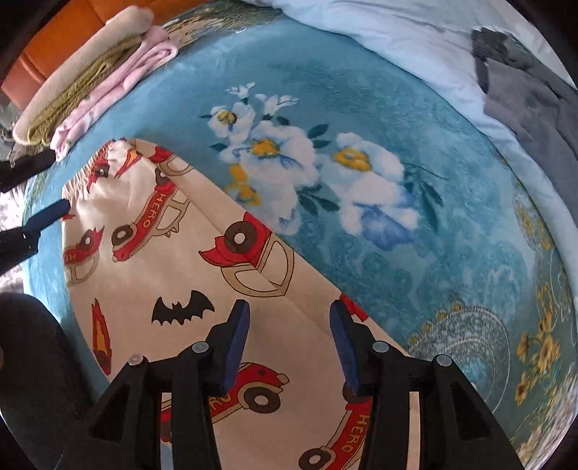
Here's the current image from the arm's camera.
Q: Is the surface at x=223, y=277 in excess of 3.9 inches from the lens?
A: Yes
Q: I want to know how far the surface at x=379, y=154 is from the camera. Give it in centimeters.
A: Approximately 15.9 centimeters.
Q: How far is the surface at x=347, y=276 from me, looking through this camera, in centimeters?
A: I'd say 14.0 centimeters.
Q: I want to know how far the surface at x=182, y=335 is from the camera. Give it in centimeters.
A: 13.0 centimeters, roughly.
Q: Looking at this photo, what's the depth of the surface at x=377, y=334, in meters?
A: Roughly 0.125 meters.
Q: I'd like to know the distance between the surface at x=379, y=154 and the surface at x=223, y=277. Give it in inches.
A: Just about 6.1 inches.
